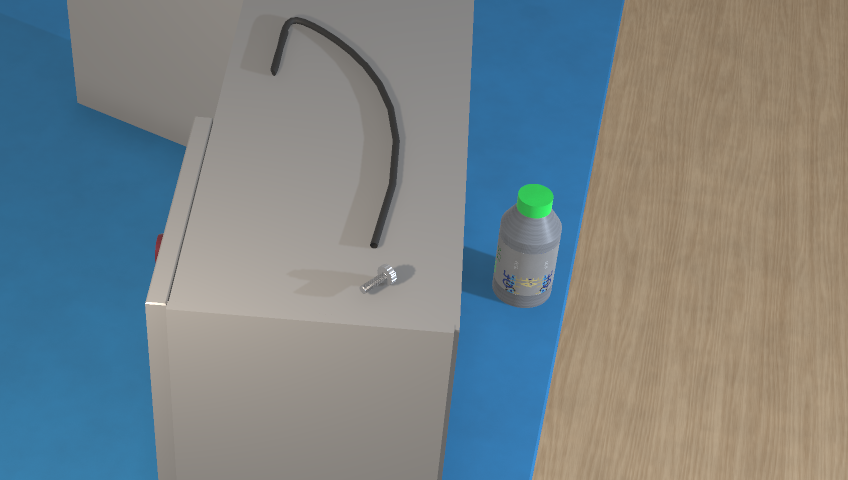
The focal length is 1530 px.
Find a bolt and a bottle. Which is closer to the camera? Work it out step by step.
Bolt: at (382, 277), depth: about 102.0 cm
Bottle: at (527, 249), depth: about 129.9 cm
Comparison: 102.0 < 129.9
Closer to the camera: bolt
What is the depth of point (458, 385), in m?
1.272
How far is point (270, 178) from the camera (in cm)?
110.2
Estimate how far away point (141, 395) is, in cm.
124.0
